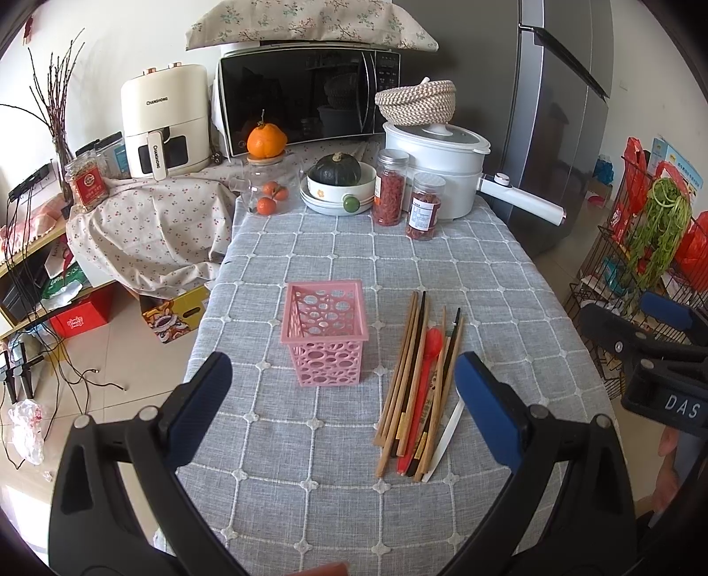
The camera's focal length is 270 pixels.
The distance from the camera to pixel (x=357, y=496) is 201 millimeters.
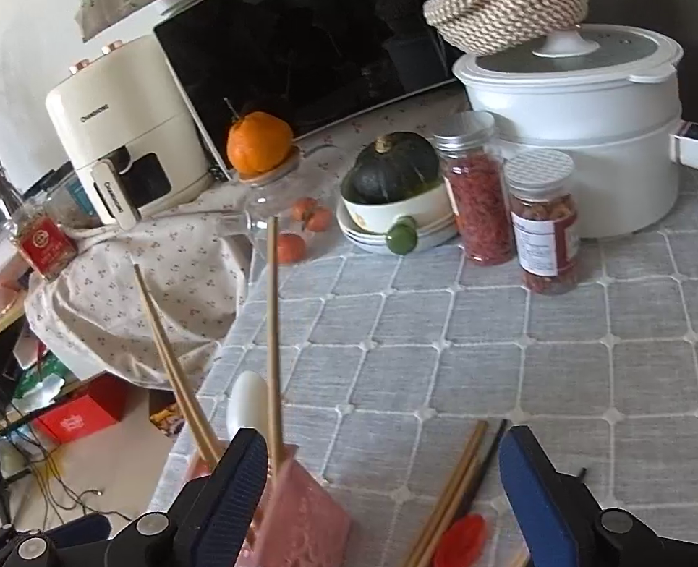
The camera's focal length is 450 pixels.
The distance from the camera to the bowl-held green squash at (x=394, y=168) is 464 millimeters.
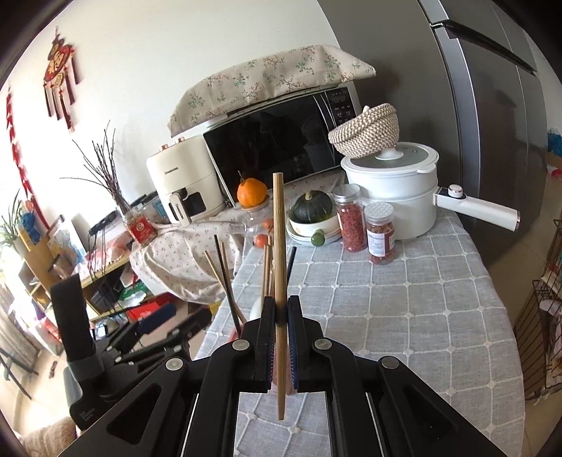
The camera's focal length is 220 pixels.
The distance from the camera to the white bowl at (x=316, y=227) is 495 millimeters.
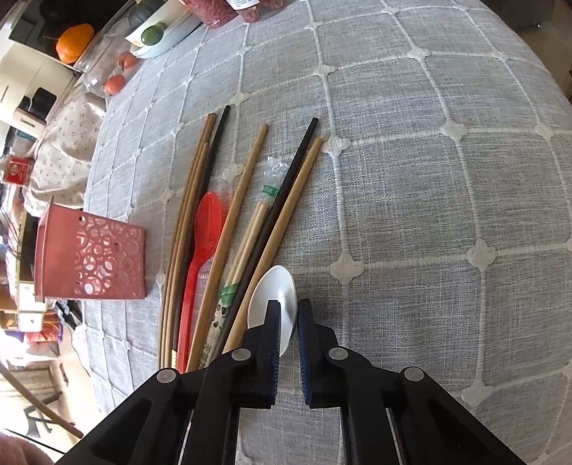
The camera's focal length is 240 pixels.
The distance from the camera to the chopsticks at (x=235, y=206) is 152 millimeters.
